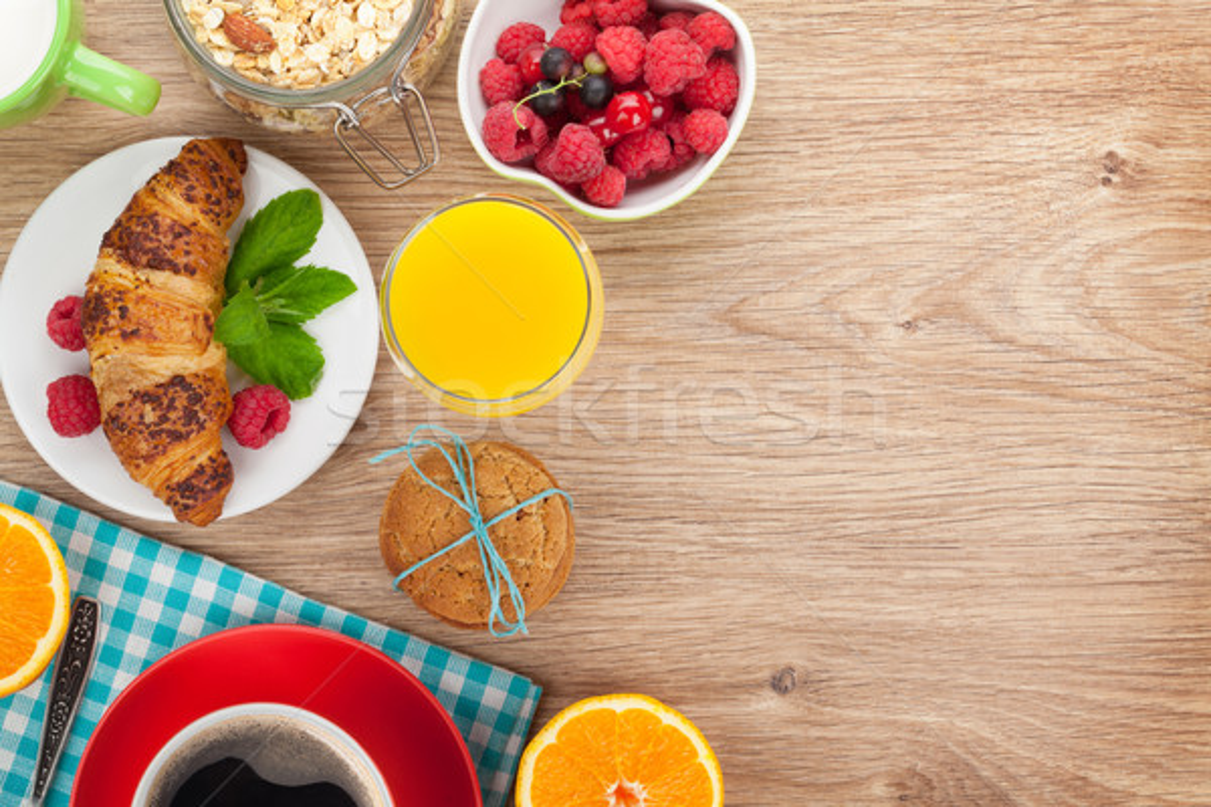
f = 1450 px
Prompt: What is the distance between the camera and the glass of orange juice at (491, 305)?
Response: The depth of the glass of orange juice at (491, 305) is 518 millimeters.

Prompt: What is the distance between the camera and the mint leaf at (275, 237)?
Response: The depth of the mint leaf at (275, 237) is 512 millimeters.

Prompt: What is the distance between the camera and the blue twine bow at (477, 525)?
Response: The depth of the blue twine bow at (477, 525) is 512 millimeters.

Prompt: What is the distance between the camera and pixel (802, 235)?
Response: The depth of pixel (802, 235) is 543 millimeters.

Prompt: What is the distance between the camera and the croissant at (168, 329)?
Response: The depth of the croissant at (168, 329) is 494 millimeters.

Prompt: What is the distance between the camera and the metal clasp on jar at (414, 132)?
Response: The depth of the metal clasp on jar at (414, 132) is 516 millimeters.

